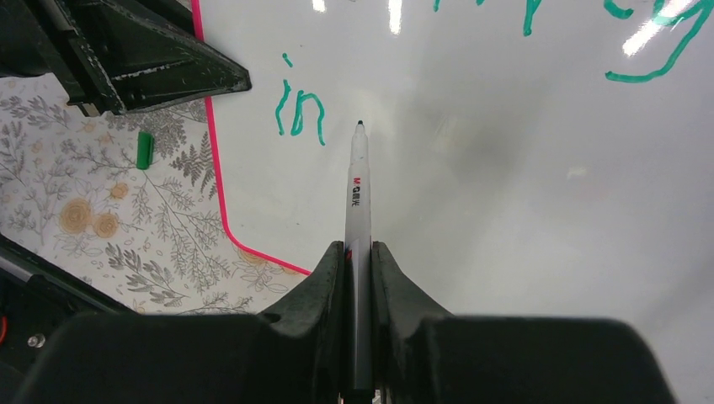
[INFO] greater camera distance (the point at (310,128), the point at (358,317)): the point at (310,128)
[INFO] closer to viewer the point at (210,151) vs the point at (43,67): the point at (43,67)
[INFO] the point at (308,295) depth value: 9 cm
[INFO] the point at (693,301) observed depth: 22 cm
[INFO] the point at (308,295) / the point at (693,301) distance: 25 cm
